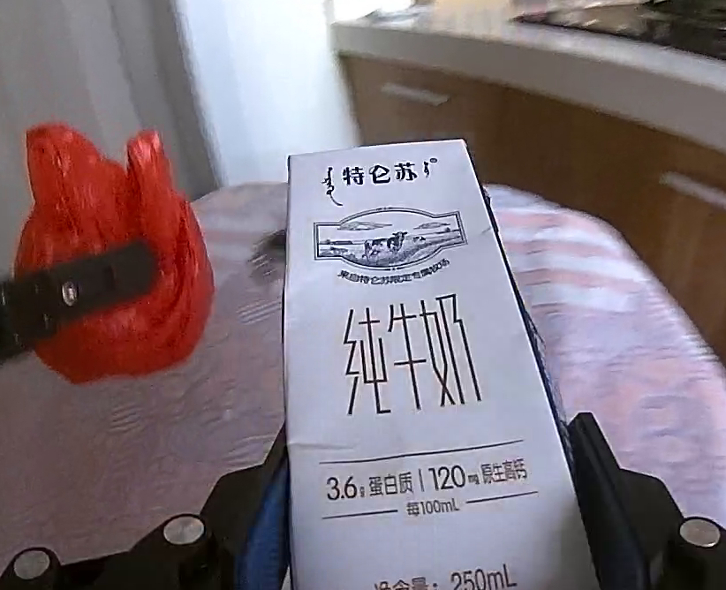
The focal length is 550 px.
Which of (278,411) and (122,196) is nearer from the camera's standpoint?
(122,196)

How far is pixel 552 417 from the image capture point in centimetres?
10.1

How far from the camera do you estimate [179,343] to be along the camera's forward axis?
0.182 m

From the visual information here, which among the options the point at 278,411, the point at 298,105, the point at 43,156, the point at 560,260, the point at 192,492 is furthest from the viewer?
the point at 298,105

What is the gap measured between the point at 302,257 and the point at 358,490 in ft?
0.196

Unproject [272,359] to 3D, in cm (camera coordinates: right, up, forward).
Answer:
(-5.7, -4.0, 33.8)

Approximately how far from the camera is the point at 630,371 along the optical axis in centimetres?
27.6

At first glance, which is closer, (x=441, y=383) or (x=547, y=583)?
(x=547, y=583)

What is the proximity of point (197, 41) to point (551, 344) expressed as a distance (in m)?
0.698

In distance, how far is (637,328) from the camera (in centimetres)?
30.0

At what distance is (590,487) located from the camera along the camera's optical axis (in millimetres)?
87

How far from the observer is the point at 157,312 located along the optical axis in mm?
175

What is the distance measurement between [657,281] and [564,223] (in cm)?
17.1

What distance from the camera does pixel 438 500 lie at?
0.093m

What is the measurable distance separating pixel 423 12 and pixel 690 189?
537 millimetres

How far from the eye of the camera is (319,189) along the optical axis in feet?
0.483

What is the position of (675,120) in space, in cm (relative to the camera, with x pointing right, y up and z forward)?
(24.8, 14.4, 37.3)

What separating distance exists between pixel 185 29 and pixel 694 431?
798 mm

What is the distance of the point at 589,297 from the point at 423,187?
8.66 inches

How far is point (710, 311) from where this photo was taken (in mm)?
434

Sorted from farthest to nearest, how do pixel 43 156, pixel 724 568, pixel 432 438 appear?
1. pixel 43 156
2. pixel 432 438
3. pixel 724 568

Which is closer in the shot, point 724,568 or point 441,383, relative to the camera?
point 724,568

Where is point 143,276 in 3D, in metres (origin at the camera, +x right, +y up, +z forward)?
(-0.073, 0.006, 0.171)
